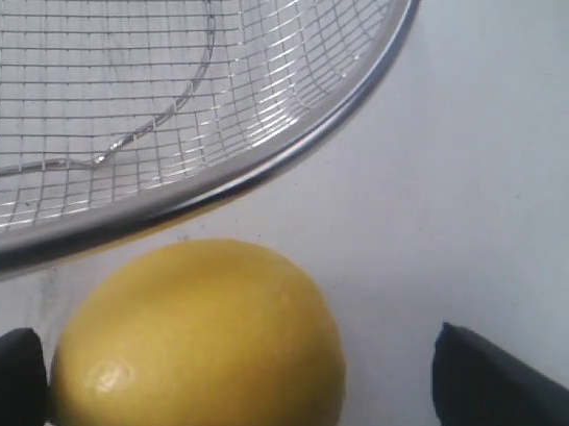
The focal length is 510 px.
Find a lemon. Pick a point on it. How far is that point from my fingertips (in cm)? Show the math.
Where the fingertips would meet: at (241, 363), depth ≈ 12.0 cm
Lemon: at (197, 382), depth ≈ 9.3 cm
Ahead = object depth − fingertip depth = 9.3 − 12.0 = -2.7 cm
Right of the fingertips ≈ -0.8 cm
Down from the fingertips ≈ -0.4 cm
Straight-line distance = √(ahead² + right² + down²) = √((-2.7)² + (-0.8)² + (-0.4)²) = 2.8 cm
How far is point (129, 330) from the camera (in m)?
0.10
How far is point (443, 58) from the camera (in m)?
0.21
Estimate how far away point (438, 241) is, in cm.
18.0
